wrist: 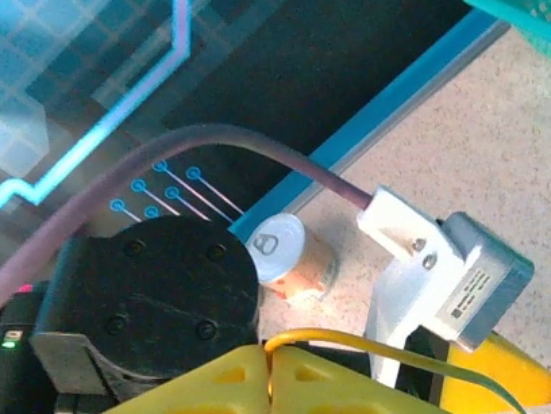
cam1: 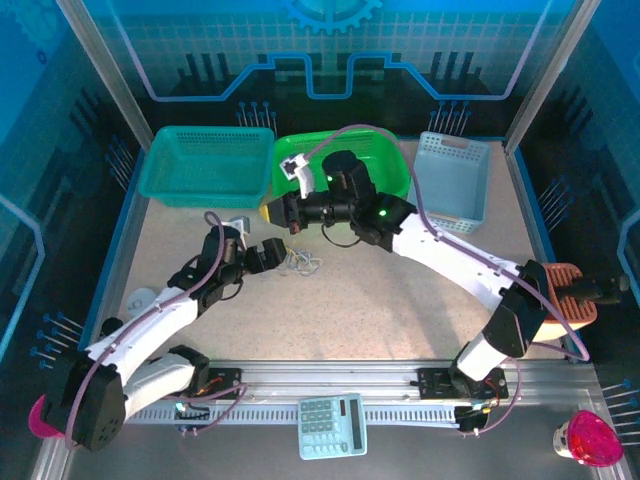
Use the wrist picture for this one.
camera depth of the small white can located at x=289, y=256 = 496 millimeters.
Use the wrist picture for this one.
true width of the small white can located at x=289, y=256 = 91 millimeters.
